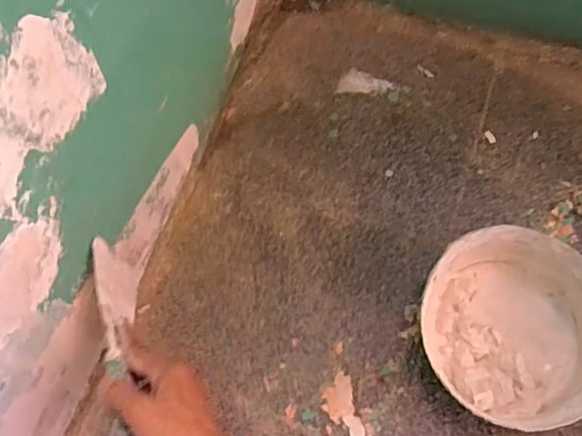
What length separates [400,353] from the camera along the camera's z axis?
58.9 cm

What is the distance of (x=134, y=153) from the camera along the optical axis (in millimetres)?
553

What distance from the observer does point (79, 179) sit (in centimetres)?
47.9

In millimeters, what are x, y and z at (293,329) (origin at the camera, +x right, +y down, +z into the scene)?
(3, 118, 608)

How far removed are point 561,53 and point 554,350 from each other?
382 millimetres

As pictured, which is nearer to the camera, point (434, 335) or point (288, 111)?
point (434, 335)

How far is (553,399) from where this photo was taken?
1.777 ft

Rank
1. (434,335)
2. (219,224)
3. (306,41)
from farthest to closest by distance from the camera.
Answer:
(306,41) → (219,224) → (434,335)

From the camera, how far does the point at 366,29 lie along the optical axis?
2.486ft

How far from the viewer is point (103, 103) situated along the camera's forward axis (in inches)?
19.02

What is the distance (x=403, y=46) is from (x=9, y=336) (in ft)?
1.837

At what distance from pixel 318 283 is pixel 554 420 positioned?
0.267 meters

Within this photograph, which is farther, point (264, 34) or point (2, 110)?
point (264, 34)

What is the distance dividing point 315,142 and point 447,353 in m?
0.291

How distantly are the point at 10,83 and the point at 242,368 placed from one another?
1.144 ft

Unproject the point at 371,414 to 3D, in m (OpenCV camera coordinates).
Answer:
(0.081, 0.198, 0.569)

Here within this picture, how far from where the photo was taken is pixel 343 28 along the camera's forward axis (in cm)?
76.3

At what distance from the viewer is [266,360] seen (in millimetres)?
599

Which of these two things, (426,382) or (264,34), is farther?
(264,34)

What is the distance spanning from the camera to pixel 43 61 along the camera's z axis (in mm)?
405

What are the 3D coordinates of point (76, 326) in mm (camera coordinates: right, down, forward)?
(-190, 97, 527)

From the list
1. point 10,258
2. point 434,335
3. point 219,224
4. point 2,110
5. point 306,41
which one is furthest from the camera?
point 306,41

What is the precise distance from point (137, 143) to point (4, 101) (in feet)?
0.580
